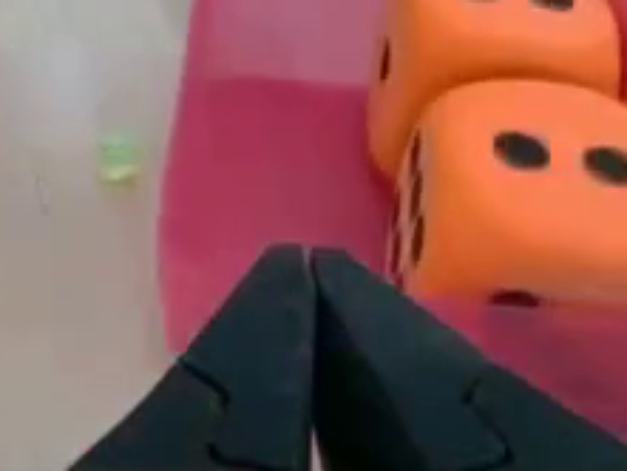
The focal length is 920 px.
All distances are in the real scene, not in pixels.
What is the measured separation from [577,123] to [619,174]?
21mm

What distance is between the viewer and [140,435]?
0.213 ft

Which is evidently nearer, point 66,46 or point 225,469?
point 225,469

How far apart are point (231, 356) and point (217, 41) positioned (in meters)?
0.354

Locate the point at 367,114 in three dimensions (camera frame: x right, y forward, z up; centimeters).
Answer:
(2.2, 38.4, 5.1)

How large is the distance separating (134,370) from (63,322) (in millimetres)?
31

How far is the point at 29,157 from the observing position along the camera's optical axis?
357 mm

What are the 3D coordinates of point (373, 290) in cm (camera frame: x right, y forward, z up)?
(0.6, 9.3, -0.5)

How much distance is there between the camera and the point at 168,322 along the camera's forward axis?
0.305 meters

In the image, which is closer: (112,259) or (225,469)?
(225,469)

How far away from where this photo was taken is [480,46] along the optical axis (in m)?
0.314

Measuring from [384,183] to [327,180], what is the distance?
2.3 centimetres

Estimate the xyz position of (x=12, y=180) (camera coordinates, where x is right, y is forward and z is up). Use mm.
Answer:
(-117, 347, 21)

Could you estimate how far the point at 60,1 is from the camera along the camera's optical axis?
0.429m

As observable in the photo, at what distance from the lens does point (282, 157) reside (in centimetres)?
38.0

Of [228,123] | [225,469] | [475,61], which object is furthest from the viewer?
[228,123]

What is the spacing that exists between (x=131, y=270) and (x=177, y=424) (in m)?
0.267

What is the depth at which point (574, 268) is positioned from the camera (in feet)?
0.868

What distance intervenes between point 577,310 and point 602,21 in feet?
0.399

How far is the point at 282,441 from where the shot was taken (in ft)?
0.213

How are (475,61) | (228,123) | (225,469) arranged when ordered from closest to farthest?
(225,469)
(475,61)
(228,123)

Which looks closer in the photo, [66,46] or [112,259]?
[112,259]

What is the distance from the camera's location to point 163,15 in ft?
1.428
